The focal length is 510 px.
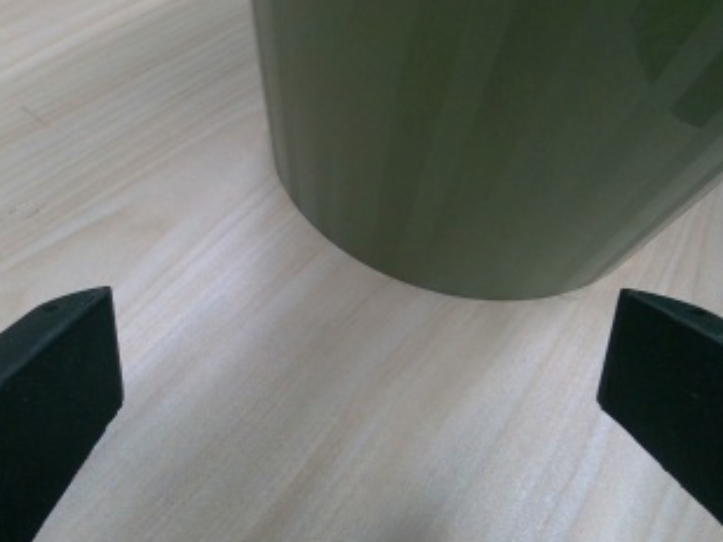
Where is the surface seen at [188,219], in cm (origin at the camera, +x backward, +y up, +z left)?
(-18.5, 1.9, 6.5)

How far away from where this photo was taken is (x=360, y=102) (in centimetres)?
12.8

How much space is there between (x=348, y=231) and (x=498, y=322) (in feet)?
0.196

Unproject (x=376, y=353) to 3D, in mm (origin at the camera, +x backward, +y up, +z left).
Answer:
(-165, -26, -5)

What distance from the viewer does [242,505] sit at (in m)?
0.134

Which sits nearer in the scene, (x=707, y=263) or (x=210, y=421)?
(x=210, y=421)

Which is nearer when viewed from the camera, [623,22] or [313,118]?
[623,22]

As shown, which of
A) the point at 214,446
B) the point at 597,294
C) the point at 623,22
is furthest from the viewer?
the point at 597,294

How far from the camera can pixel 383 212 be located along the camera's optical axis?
0.514 ft

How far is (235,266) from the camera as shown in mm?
176

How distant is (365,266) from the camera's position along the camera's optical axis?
0.184m

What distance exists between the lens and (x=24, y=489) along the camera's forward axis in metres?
0.058

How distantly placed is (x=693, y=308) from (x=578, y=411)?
0.092 metres

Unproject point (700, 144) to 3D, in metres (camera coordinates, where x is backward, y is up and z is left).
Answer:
(-0.120, 0.028, -0.075)

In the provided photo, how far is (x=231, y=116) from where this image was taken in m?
0.220

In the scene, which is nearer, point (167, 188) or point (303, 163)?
point (303, 163)

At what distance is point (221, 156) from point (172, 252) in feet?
0.169

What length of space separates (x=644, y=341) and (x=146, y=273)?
0.481 ft

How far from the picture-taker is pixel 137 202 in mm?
187

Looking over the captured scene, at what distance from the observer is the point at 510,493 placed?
0.480 feet

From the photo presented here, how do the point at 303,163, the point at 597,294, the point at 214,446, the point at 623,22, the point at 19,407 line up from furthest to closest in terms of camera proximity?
the point at 597,294 → the point at 303,163 → the point at 214,446 → the point at 623,22 → the point at 19,407

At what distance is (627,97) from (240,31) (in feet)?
0.693
